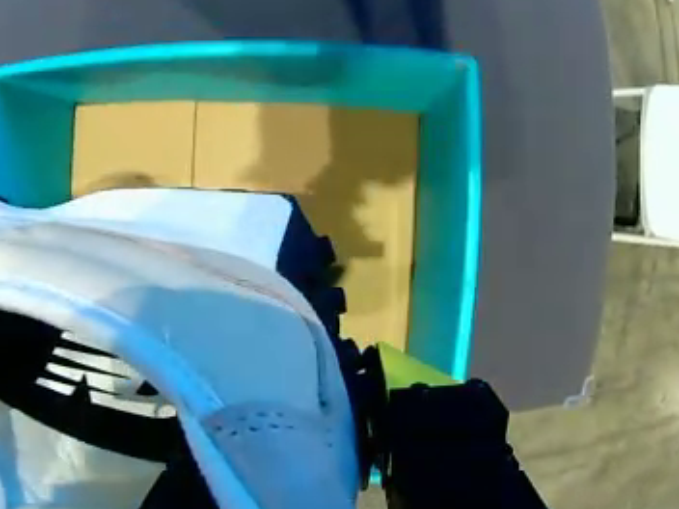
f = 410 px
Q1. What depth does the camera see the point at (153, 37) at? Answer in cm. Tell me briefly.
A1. Roughly 34 cm from the viewpoint.

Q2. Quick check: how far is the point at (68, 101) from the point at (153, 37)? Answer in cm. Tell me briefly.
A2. About 11 cm.

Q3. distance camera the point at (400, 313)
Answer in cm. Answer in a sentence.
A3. I'd say 39 cm.

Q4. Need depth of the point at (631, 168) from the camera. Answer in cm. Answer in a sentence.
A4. Its depth is about 116 cm.

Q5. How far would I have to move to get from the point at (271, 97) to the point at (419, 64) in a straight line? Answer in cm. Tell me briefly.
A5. Roughly 15 cm.

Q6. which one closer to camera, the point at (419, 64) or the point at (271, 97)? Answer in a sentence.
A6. Pretty sure it's the point at (419, 64).

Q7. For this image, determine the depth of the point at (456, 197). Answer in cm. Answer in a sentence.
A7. The depth is 26 cm.

